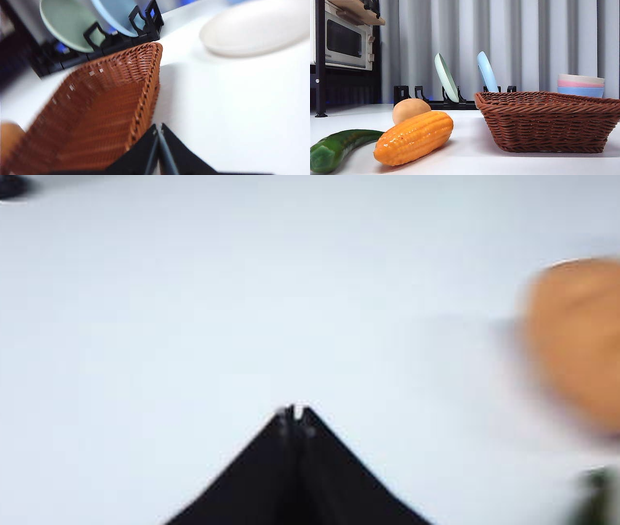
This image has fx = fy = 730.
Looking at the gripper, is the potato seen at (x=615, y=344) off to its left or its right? right
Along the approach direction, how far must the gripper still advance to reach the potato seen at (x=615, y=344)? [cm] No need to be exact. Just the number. 14
